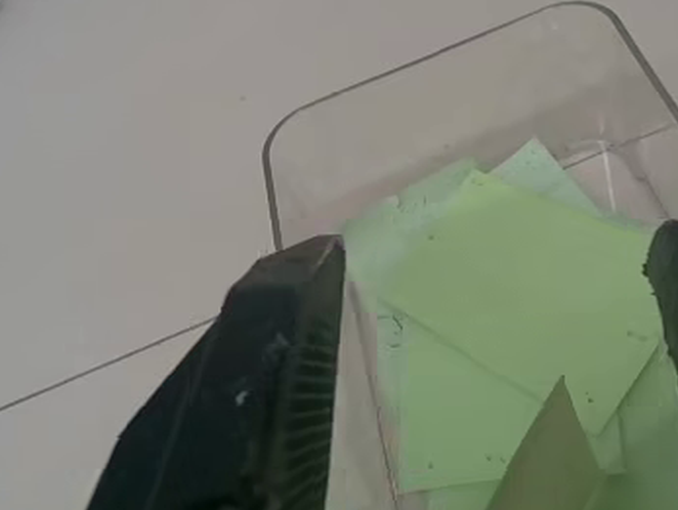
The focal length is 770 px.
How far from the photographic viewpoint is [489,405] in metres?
0.21

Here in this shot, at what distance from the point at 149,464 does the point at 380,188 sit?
0.689 ft

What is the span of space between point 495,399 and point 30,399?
0.17 m

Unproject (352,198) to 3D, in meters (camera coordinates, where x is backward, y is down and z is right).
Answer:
(-0.271, -0.020, 0.005)

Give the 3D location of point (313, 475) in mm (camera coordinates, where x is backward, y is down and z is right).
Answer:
(-80, 22, -2)

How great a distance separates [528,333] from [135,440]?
16.3cm

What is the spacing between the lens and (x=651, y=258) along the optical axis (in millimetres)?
102

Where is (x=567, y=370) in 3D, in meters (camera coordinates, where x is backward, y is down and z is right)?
(-0.205, 0.032, 0.062)

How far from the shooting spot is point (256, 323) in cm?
7.5

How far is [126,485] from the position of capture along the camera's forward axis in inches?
2.65

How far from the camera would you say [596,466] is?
0.19m

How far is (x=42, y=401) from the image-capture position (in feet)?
0.93

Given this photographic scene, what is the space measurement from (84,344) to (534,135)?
177mm

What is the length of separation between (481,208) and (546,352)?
2.30 inches

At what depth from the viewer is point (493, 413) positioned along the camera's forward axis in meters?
0.21

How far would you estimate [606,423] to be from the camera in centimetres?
19.4

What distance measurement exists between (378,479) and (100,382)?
0.11m

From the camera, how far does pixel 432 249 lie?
0.25 m
